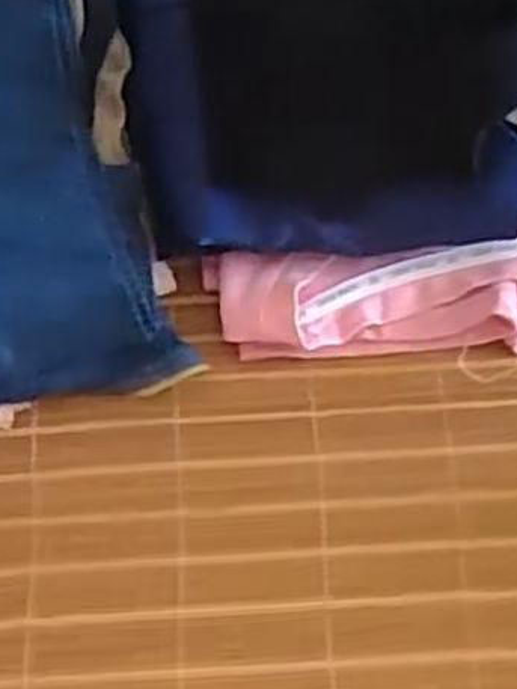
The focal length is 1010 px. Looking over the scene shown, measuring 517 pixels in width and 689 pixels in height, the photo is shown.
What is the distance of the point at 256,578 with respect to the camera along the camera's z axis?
0.43 metres

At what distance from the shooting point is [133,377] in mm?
444

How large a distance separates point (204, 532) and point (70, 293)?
0.12 meters

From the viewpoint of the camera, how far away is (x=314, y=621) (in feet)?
1.36

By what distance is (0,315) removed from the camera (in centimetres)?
42.2

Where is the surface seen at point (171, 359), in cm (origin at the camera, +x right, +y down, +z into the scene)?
(-3.8, 0.7, 44.4)

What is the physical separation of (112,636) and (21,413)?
0.10m

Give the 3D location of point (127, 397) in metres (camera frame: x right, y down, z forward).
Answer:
(-0.058, 0.023, 0.451)

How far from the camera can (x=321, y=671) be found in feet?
1.34

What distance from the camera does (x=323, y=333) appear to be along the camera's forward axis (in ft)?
1.46

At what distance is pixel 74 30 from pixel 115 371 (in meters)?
0.16

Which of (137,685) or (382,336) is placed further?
(382,336)

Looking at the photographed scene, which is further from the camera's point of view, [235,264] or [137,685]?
[235,264]

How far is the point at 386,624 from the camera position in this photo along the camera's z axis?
414mm

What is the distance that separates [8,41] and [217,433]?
19.4 centimetres

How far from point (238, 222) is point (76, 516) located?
14.5cm

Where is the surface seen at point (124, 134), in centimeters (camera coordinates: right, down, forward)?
(-6.2, -9.7, 46.9)

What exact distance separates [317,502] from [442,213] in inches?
5.41

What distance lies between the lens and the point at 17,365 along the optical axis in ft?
1.40

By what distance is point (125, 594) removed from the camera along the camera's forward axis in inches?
16.84
